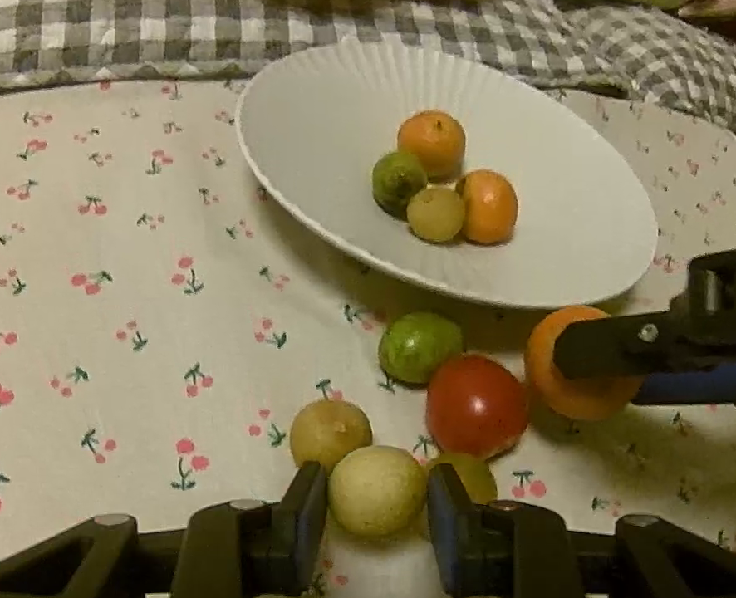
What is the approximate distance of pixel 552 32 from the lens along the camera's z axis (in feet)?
1.486

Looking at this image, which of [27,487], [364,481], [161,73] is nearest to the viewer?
[364,481]

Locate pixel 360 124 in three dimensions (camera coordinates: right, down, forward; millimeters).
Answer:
(-4, -94, 325)

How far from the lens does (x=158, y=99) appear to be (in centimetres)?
33.1

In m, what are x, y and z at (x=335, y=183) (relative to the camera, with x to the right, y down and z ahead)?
(-0.015, -0.054, 0.285)

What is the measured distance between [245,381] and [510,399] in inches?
3.71

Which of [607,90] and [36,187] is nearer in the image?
[36,187]

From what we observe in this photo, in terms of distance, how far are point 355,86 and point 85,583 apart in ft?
1.005

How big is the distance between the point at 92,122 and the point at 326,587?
26.7 centimetres

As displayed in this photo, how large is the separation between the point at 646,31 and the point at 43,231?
562 millimetres

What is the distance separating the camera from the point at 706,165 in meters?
0.434

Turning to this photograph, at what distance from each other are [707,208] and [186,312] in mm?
360

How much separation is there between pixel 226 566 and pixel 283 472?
0.389 feet

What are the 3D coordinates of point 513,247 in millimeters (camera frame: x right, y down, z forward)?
(69, -25, 290)

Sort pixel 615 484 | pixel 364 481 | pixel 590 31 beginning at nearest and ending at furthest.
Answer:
pixel 364 481 < pixel 615 484 < pixel 590 31

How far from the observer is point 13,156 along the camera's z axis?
0.911ft

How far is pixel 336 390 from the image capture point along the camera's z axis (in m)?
0.225

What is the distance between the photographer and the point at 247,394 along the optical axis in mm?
215

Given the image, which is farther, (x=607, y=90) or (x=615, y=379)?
(x=607, y=90)

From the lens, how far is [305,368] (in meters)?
0.228

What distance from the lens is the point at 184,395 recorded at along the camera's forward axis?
0.210 metres

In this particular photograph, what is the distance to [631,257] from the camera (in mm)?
269

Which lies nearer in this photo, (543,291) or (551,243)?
(543,291)
